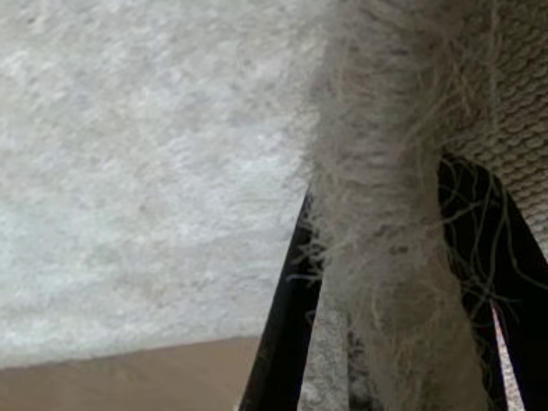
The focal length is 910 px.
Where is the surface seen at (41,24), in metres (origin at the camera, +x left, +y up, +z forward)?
(0.083, 0.065, 0.332)

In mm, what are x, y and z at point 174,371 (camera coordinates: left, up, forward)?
(70, -120, 656)

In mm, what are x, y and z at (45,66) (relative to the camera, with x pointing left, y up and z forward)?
(87, 53, 353)

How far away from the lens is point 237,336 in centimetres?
56.7

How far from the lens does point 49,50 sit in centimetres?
34.5

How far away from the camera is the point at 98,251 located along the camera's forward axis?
484 millimetres

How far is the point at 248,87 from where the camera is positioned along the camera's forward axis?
0.349 metres

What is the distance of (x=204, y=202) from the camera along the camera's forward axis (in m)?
0.427

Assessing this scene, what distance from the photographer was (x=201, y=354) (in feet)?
2.038

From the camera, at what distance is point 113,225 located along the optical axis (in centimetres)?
45.7

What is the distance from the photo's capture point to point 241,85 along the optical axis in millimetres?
349

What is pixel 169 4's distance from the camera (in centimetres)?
31.5

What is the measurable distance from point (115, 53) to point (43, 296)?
0.243 metres
